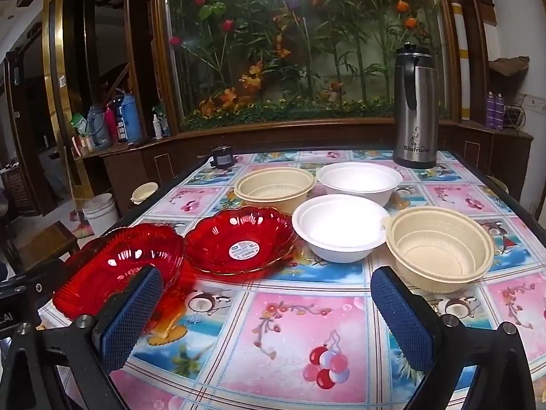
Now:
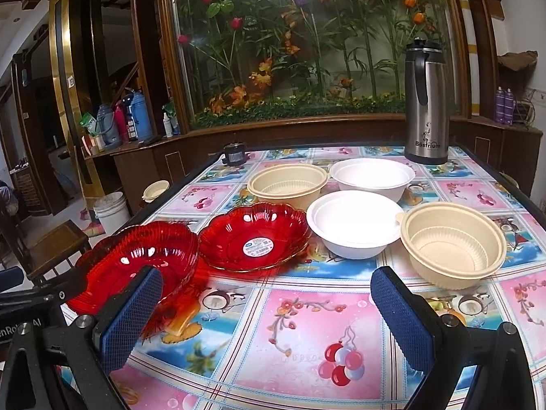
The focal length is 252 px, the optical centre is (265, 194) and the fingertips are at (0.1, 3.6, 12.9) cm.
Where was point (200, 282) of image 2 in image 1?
[186, 285]
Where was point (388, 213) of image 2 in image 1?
[374, 217]
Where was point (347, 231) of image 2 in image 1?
[333, 234]
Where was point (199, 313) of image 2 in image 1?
[185, 315]
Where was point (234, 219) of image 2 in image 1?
[220, 222]
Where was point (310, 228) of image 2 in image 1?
[295, 232]
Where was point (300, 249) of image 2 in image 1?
[285, 252]
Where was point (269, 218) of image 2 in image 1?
[255, 222]
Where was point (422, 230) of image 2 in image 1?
[409, 234]
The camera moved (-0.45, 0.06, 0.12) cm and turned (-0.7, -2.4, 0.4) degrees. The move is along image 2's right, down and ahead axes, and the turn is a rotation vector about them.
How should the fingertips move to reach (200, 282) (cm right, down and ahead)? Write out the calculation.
Match in image 1: (186, 285)
Lens distortion: small
Without the rotation = (186, 285) rotated by (0.7, 2.4, -0.4) degrees = (198, 281)
Shift in x = 198 − 200 = -2 px, too small to triangulate
Depth by eye ≈ 29.7 cm
Right of the camera ≈ -8.3 cm
Down from the camera ≈ 11.2 cm
From the fingertips = (right, down, depth) − fingertips = (-8.3, 11.2, 29.7) − (0.1, 3.6, 12.9) = (-8.4, 7.6, 16.8) cm
Is that point where the fingertips would close? no
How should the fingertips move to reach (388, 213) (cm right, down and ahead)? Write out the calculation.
Match in image 1: (374, 217)
Lens distortion: too large to triangulate
Depth by eye ≈ 30.8 cm
Right of the camera ≈ 16.5 cm
Down from the camera ≈ 2.6 cm
From the fingertips = (right, down, depth) − fingertips = (16.5, 2.6, 30.8) − (0.1, 3.6, 12.9) = (16.4, -1.0, 17.9) cm
Is that point where the fingertips would close? no
